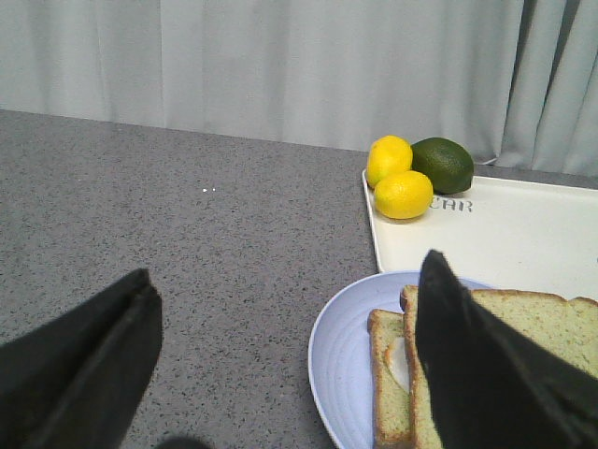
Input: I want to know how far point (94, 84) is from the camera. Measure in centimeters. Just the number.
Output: 68.4
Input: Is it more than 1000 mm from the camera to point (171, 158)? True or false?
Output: false
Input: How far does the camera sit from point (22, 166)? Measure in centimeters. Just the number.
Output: 56.6
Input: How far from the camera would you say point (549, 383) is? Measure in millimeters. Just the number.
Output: 70
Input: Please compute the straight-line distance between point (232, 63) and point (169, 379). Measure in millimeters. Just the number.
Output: 469
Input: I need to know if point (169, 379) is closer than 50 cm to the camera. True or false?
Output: true
